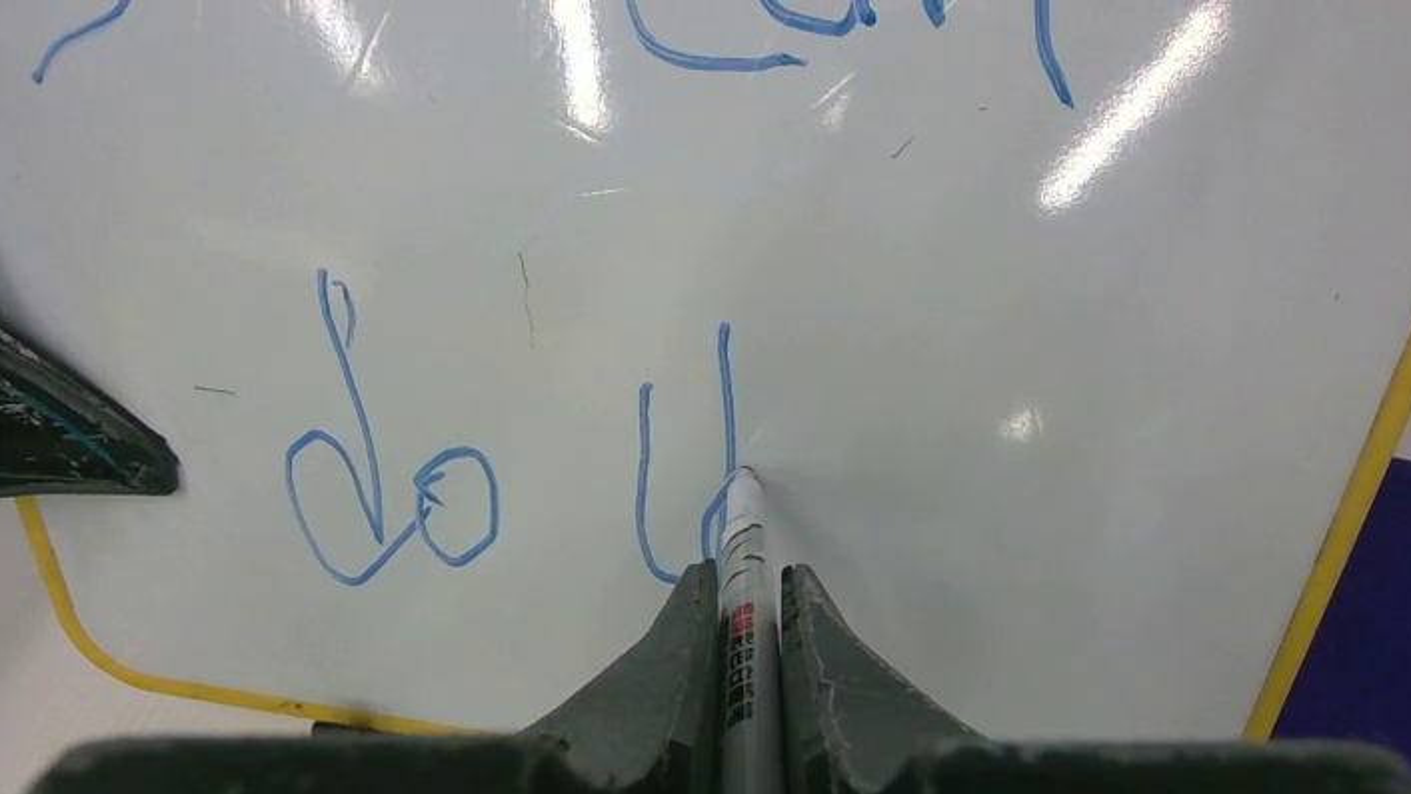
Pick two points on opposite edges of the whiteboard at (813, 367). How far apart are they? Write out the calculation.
Actual size: about 32.3 cm
Edge pixels: (76, 367), (1394, 367)
Size in the image = 1394 - 76 = 1318 px
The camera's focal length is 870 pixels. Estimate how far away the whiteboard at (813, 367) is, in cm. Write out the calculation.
Distance from the camera = focal length * actual size / size in the image = 870 * 32.3 / 1318 = 21.3 cm
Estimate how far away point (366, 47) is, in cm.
18.4
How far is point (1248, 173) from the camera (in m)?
0.171
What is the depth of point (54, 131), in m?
0.202
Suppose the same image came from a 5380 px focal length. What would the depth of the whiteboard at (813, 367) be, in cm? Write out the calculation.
Distance from the camera = focal length * actual size / size in the image = 5380 * 32.3 / 1318 = 131.8 cm
